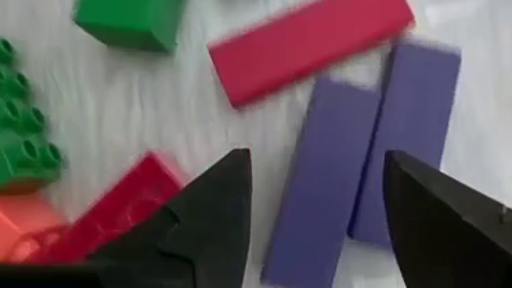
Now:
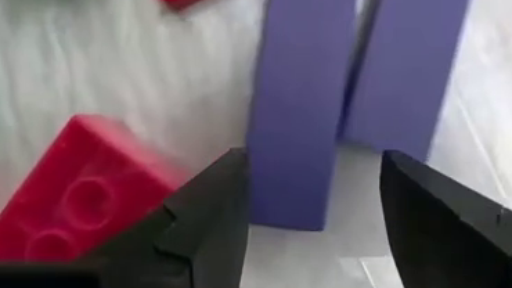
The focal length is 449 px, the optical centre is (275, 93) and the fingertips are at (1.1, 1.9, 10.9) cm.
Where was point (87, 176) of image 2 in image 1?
[149, 197]
